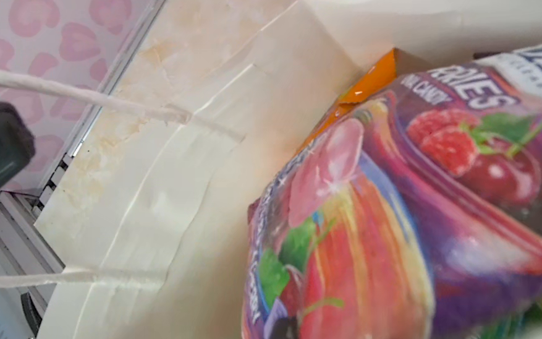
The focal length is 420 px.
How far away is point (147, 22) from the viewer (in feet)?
1.966

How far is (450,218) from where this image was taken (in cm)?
9.1

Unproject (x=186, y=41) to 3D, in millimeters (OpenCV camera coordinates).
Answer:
(-108, -157, 535)

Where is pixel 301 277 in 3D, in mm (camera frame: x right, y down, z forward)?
(7, 22, 96)

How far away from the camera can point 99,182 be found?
1.838 ft

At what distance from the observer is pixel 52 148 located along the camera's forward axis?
66.0 cm

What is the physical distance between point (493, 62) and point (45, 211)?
0.607 metres

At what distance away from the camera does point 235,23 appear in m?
0.504

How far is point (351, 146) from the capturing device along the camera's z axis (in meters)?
0.110

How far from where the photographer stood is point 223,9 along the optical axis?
51.8 centimetres

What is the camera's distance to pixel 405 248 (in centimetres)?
9.0

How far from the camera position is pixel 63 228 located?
0.573 metres

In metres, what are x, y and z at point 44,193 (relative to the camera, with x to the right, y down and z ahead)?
(-0.316, 0.027, 0.628)
